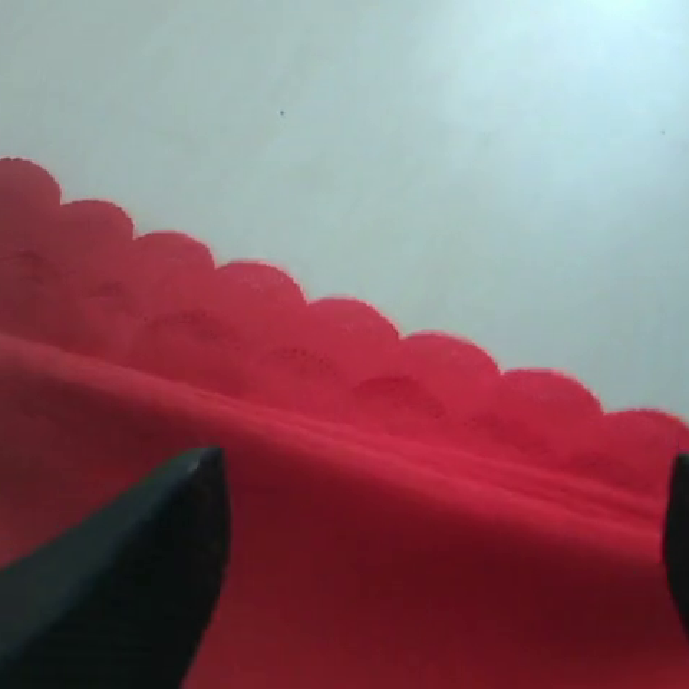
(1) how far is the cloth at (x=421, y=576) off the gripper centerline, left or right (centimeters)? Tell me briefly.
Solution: 0.9 centimeters to the left or so.
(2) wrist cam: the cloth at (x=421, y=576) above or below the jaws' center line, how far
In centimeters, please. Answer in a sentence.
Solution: Go 7.6 centimeters down.
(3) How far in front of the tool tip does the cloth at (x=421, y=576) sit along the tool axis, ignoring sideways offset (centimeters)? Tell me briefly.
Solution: About 7.0 centimeters along the axis.
